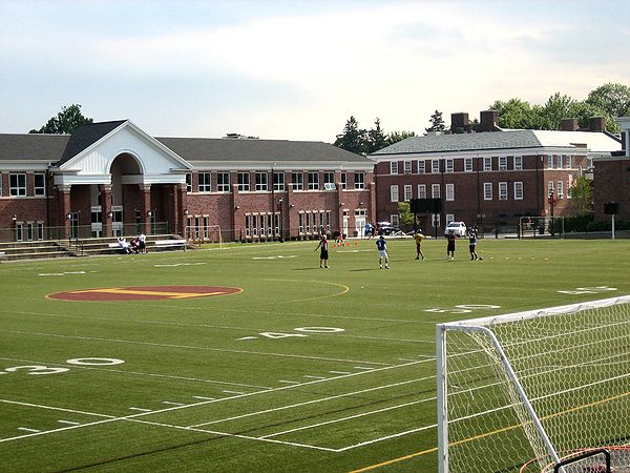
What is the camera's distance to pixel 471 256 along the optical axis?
204ft

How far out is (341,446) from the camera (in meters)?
16.1

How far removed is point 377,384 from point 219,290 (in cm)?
2322

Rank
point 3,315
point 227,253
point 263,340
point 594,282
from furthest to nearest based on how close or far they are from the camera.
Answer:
point 227,253 > point 594,282 > point 3,315 > point 263,340

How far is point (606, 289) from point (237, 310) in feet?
45.1

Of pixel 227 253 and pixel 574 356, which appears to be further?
pixel 227 253

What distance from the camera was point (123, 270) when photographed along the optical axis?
59.1 m

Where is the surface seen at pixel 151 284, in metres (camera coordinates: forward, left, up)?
(48.19, 7.14, -2.09)

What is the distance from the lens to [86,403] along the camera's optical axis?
1992 centimetres

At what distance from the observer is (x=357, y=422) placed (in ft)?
57.9

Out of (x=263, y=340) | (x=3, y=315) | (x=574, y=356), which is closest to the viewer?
(x=574, y=356)

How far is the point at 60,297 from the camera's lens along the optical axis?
41.6m

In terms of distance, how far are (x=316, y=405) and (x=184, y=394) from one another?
2848mm

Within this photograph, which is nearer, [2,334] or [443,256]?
[2,334]

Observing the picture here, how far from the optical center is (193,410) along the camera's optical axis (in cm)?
1905

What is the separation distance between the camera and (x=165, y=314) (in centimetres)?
3466

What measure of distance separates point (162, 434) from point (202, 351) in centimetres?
907

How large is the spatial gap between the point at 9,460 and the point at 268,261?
48.9 meters

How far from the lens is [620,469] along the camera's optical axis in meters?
13.4

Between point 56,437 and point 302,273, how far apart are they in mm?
35490

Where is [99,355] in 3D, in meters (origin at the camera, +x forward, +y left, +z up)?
(25.78, 5.05, -2.79)

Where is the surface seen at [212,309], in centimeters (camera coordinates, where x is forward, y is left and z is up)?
(3603, 335, -238)
